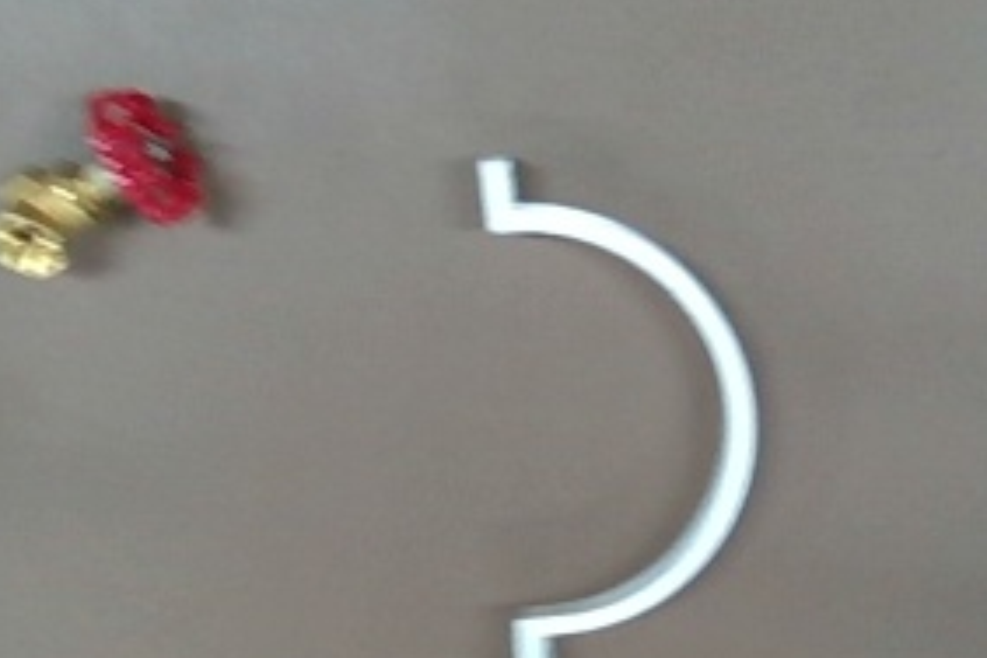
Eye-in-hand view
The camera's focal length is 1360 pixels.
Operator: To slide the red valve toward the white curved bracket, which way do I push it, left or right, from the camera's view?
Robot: right
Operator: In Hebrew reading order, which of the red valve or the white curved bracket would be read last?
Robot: the red valve
